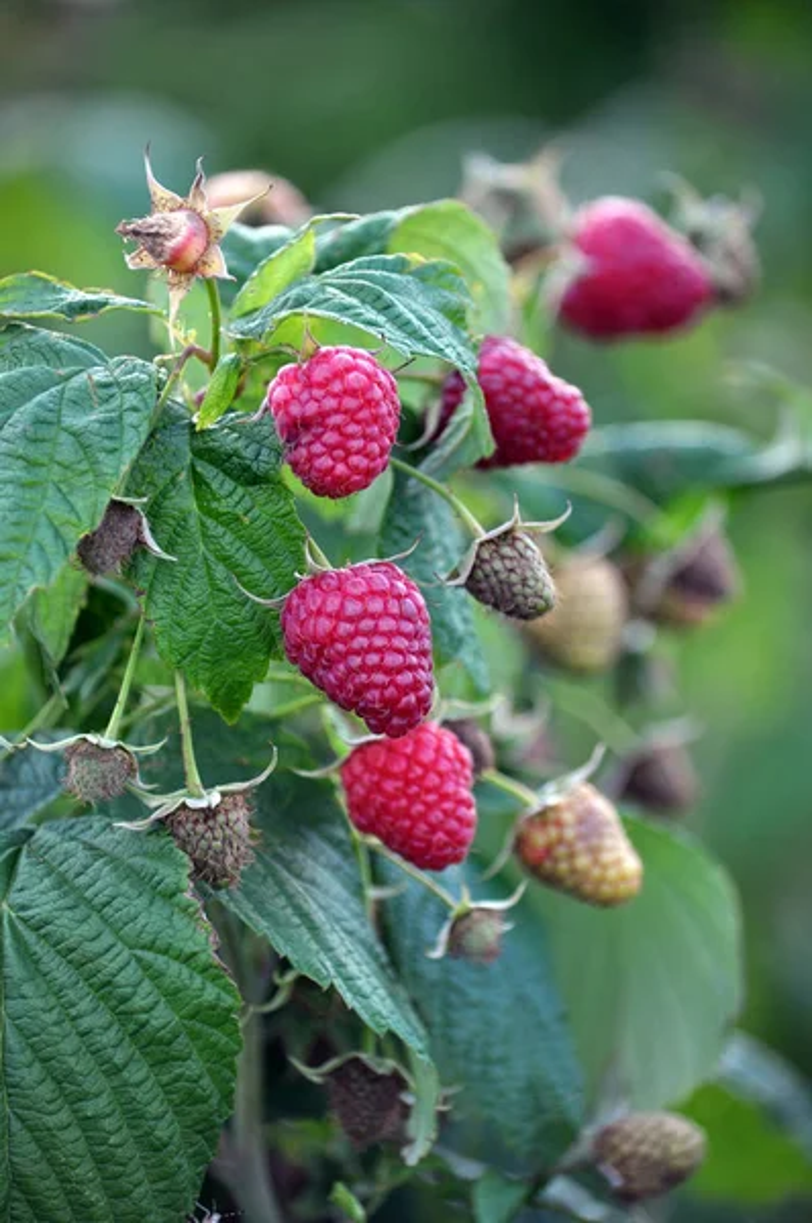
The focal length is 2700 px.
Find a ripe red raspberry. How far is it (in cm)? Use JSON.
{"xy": [364, 643], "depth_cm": 35.5}
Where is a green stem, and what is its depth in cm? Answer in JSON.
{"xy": [125, 683], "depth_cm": 36.9}
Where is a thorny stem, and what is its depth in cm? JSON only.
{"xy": [186, 740], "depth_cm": 36.9}
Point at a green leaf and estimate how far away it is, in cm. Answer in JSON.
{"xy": [484, 1030], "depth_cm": 42.3}
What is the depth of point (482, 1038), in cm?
42.3
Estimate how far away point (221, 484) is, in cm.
36.2
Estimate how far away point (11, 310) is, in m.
0.368
